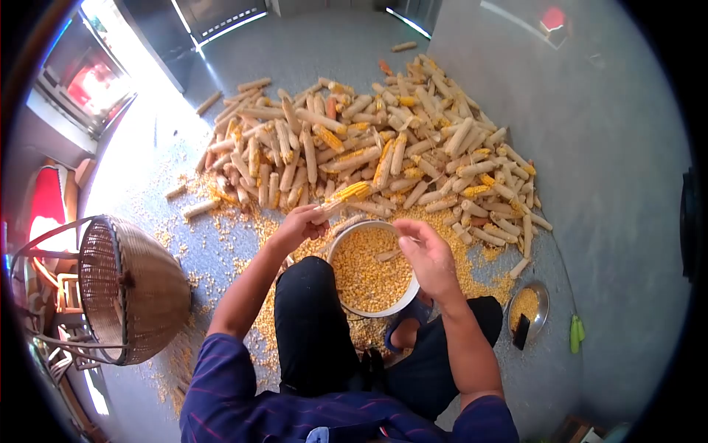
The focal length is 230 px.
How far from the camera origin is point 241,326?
1.222 feet

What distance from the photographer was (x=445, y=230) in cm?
84.2

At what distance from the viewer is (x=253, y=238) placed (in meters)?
0.82

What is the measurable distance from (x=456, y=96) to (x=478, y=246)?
0.76 metres

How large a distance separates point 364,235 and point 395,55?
1123 millimetres

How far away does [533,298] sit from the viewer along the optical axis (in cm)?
78.6

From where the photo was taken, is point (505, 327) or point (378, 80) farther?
point (378, 80)

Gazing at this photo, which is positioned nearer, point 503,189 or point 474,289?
point 503,189

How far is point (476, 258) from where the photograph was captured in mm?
837

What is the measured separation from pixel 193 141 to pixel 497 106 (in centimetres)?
156.8

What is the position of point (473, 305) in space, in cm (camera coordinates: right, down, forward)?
(22.9, 15.4, 36.6)

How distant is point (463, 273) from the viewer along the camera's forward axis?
81.7 cm

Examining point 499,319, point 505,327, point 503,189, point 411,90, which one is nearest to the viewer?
point 499,319

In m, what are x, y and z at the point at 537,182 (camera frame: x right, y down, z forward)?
(0.952, -0.211, 0.865)

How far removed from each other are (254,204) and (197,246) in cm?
32.6

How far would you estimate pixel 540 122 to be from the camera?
70.0cm

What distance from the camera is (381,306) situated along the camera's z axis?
598mm

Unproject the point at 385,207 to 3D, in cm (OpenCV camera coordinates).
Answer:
(12.3, -5.8, 82.4)

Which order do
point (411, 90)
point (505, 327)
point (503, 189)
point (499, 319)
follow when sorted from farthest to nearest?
point (411, 90) → point (505, 327) → point (503, 189) → point (499, 319)

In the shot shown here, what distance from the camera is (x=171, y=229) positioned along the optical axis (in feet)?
2.68

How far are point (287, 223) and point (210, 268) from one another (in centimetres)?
58.5

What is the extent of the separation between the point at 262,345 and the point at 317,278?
58.9cm

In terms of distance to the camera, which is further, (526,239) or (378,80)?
(378,80)
